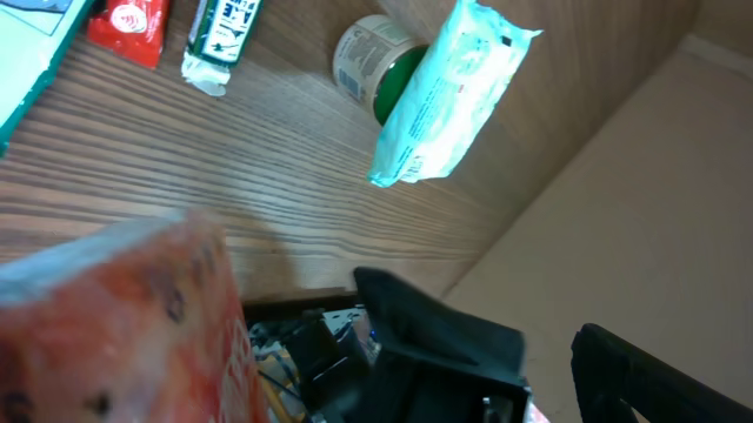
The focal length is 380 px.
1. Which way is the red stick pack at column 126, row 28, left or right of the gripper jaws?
Left.
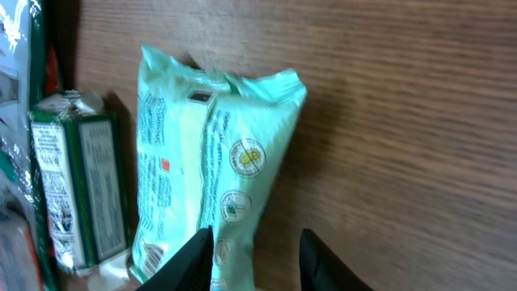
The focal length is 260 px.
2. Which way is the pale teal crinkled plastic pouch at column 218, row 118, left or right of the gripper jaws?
Left.
